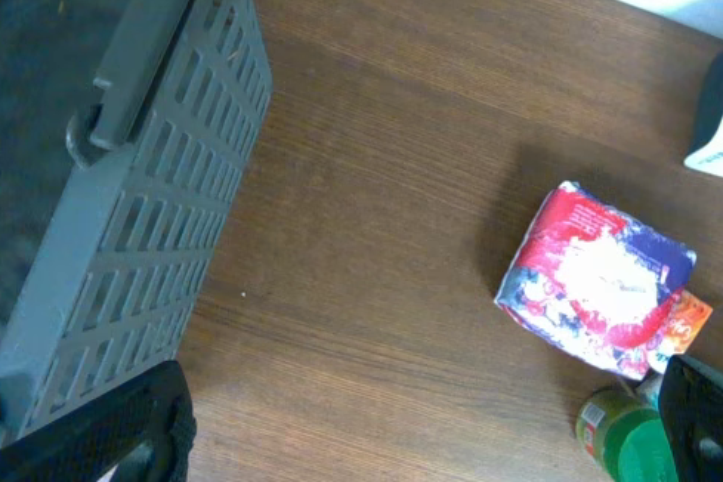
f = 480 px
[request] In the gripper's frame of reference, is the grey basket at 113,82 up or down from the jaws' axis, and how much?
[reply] Move the gripper 40 mm up.
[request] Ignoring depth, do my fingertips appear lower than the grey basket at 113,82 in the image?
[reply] Yes.
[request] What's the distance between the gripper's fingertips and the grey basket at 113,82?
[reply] Estimated at 165 mm.
